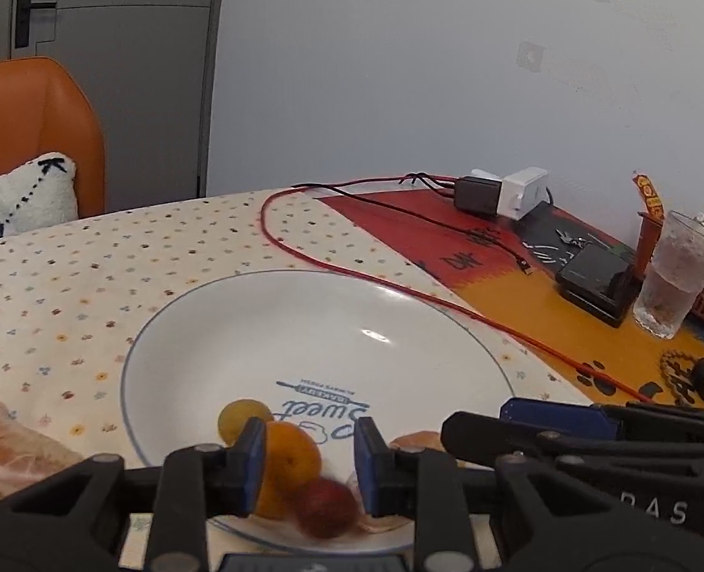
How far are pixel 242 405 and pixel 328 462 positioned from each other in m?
0.054

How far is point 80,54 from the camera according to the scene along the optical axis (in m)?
1.353

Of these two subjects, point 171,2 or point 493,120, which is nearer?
point 493,120

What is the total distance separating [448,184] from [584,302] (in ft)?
0.952

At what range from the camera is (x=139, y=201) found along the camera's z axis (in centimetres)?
182.8

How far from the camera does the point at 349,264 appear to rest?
1.425 ft

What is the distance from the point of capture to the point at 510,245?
569 millimetres

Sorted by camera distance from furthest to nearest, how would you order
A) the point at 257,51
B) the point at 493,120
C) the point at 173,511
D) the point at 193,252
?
the point at 257,51 > the point at 493,120 > the point at 193,252 > the point at 173,511

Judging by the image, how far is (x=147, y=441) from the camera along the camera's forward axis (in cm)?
18.0

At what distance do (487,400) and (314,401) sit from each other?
10.0 centimetres

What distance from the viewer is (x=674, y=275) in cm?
40.8

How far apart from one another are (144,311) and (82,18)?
5.294 feet

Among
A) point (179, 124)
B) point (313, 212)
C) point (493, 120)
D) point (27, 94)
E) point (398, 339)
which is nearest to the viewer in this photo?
point (398, 339)

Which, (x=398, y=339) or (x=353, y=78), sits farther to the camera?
(x=353, y=78)

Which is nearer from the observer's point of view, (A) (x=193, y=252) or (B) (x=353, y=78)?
(A) (x=193, y=252)

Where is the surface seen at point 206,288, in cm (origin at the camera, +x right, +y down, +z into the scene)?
(-9.1, 0.1, 28.4)

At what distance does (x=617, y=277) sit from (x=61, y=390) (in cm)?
56.4

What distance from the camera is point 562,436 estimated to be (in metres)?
0.130

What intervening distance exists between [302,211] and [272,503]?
1.280 feet

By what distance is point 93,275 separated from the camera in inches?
13.52

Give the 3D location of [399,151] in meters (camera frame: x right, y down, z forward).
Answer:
(0.119, -0.328, 1.106)

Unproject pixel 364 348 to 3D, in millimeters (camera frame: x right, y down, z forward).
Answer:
(8, 41, 306)

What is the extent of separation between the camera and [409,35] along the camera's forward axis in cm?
98.8
